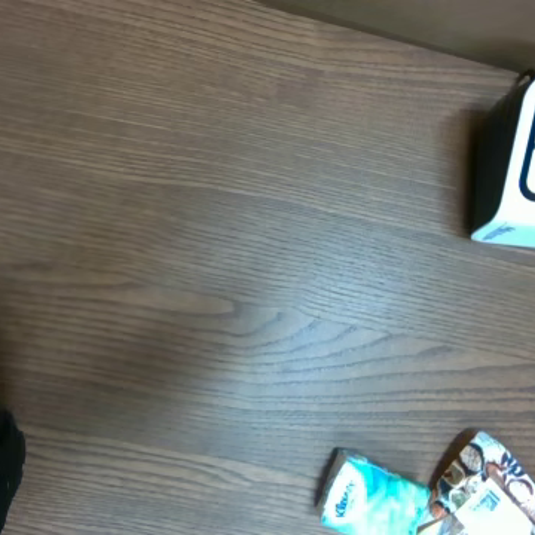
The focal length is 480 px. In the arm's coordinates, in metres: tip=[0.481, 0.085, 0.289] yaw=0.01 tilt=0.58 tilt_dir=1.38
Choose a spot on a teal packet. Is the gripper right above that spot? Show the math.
Teal packet: at (373, 504)
Going straight down, the gripper lands at: (218, 350)
Offset right in the image ≈ 0.118 m
Offset up in the image ≈ -0.112 m
Image right, in the arm's axes = (cos(yaw), sin(yaw)) = (cos(0.01), sin(0.01)) = (1.000, 0.010)
Image up, in the arm's axes = (-sin(yaw), cos(yaw)) = (-0.010, 1.000)
Move = offset right * image right + offset up * image up = 0.118 * (1.000, 0.010) + (-0.112) * (-0.010, 1.000) = (0.119, -0.111) m
Target = tip + move = (0.481, 0.085) + (0.119, -0.111) = (0.600, -0.026) m
Length of the move = sqrt(0.119^2 + (-0.111)^2) = 0.163 m
Lined up (within 0.02 m)? 0.163 >= 0.02, so no
